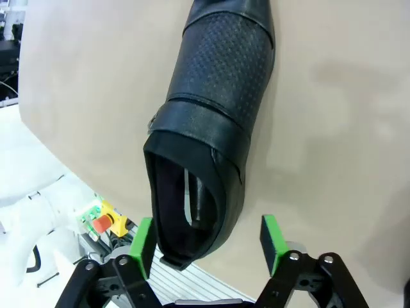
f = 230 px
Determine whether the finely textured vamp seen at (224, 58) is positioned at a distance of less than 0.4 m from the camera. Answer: Yes
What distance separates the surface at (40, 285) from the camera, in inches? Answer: 71.6
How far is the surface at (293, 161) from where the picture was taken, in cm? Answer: 20.9
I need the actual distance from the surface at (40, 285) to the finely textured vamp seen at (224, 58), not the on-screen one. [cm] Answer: 288.9
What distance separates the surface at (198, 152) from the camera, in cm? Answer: 14.2
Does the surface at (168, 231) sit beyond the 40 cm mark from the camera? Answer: No
